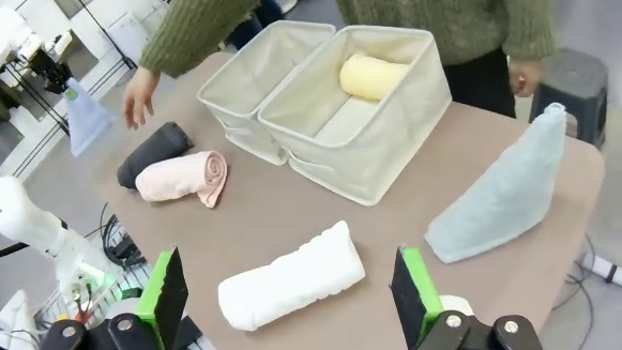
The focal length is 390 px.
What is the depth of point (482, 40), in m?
0.631
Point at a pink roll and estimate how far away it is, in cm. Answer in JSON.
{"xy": [199, 175], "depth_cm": 76.6}
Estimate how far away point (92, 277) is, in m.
0.961
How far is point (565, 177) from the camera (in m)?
0.474
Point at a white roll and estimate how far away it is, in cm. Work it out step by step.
Location: (325, 265)
Endpoints: (279, 258), (303, 306)
Apparent size = sqrt((303 - 279)^2 + (306 - 258)^2) = 54 px
Actual size: about 7.6 cm
Distance = focal length * actual size / apparent size = 390 * 7.6 / 54 = 54.9 cm
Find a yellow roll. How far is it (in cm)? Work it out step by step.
Location: (368, 78)
Endpoints: (367, 99), (376, 59)
Apparent size = sqrt((376 - 367)^2 + (99 - 59)^2) = 41 px
Actual size: about 7.9 cm
Distance = focal length * actual size / apparent size = 390 * 7.9 / 41 = 75.1 cm
